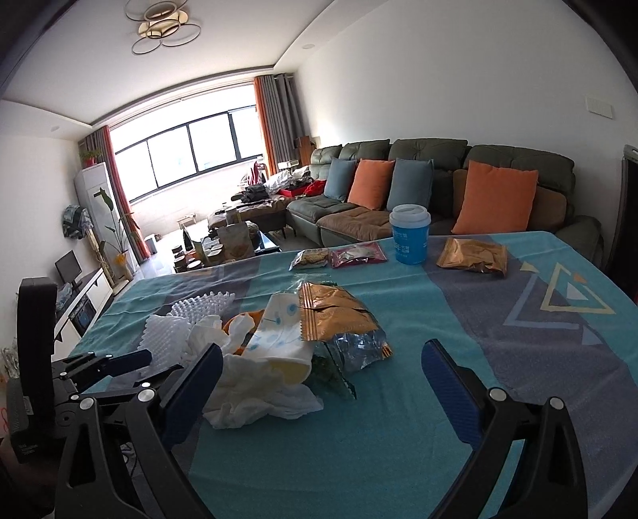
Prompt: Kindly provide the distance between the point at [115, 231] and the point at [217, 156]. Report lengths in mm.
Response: 2423

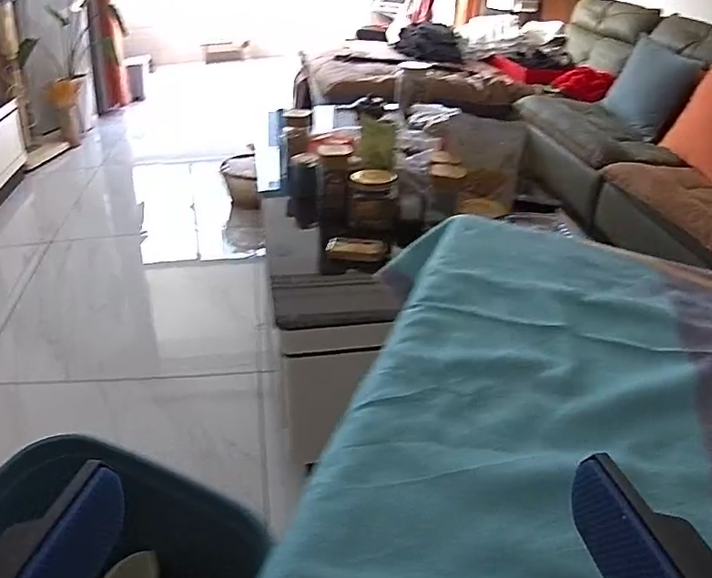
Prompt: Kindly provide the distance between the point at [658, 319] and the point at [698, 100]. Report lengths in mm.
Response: 1853

